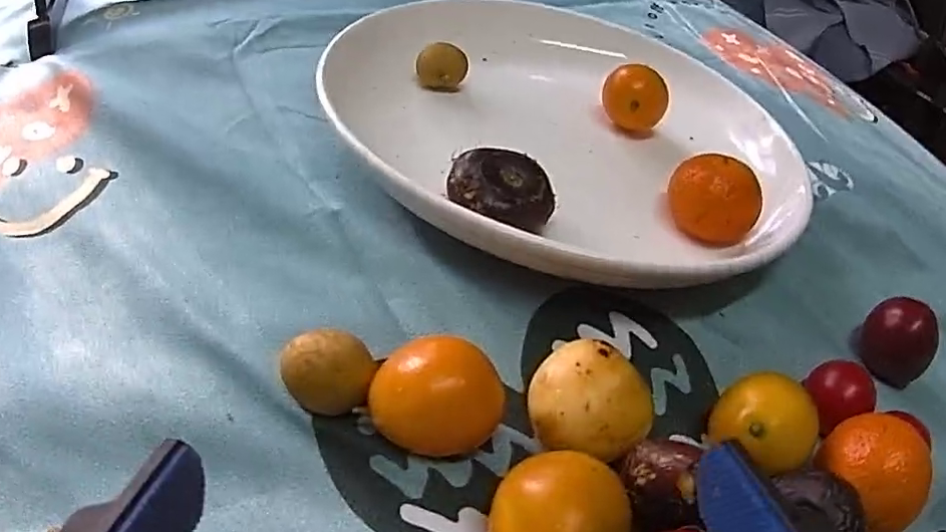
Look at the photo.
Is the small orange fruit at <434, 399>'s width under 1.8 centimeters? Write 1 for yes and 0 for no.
0
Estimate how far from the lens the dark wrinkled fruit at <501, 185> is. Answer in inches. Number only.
9.3
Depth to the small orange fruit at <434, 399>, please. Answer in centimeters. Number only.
16.9
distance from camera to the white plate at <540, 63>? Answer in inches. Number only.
14.8
